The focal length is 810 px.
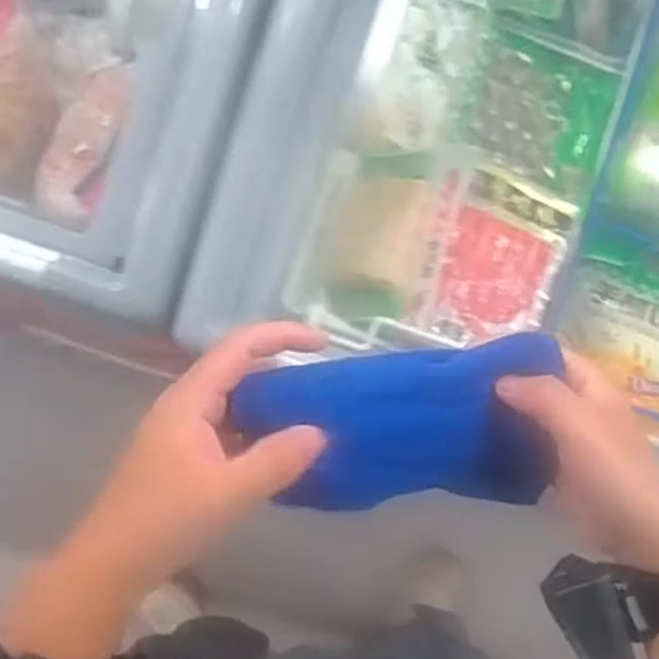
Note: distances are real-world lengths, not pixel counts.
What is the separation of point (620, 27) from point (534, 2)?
0.15 m

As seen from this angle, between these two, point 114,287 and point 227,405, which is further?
point 114,287

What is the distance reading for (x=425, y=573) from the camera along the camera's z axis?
4.720 feet

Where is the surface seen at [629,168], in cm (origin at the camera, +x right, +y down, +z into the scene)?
(36.9, -19.4, 100.1)

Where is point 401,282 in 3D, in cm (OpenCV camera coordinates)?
(7.6, -4.5, 85.1)

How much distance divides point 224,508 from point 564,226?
658mm

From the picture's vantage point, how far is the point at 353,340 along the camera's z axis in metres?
0.82

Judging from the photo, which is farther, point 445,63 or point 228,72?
point 445,63

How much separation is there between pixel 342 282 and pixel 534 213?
227 mm

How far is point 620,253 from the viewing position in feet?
3.32

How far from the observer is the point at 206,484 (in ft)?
1.19

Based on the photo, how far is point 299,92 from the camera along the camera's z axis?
811mm

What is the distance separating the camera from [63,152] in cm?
97.6

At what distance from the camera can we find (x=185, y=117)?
0.81 m

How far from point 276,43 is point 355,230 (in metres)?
0.19

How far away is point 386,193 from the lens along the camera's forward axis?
2.897 ft

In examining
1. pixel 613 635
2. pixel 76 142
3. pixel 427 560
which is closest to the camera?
pixel 613 635

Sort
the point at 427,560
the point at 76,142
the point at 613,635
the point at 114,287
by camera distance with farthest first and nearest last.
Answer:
the point at 427,560 → the point at 76,142 → the point at 114,287 → the point at 613,635

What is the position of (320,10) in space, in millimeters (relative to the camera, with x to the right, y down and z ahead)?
(-2, -285, 811)

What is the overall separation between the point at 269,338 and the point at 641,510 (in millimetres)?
194

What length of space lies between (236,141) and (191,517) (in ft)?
1.66

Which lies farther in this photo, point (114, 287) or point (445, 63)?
point (445, 63)

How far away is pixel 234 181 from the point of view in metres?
0.79
